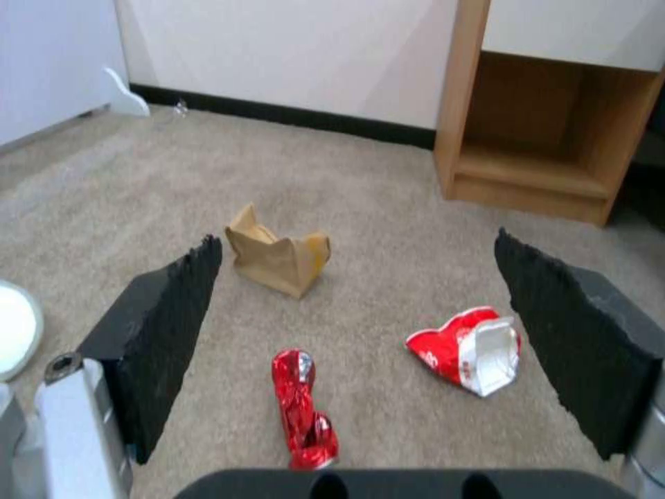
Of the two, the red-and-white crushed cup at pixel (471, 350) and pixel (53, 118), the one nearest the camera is the red-and-white crushed cup at pixel (471, 350).
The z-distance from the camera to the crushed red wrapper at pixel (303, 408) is 372mm.
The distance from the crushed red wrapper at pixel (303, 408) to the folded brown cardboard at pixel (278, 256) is 220mm.
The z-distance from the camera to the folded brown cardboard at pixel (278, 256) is 546mm.
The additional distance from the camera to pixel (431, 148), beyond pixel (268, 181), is 287mm.
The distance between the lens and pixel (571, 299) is 88mm.
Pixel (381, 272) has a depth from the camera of 655mm.
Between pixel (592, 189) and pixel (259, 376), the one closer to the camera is pixel (259, 376).
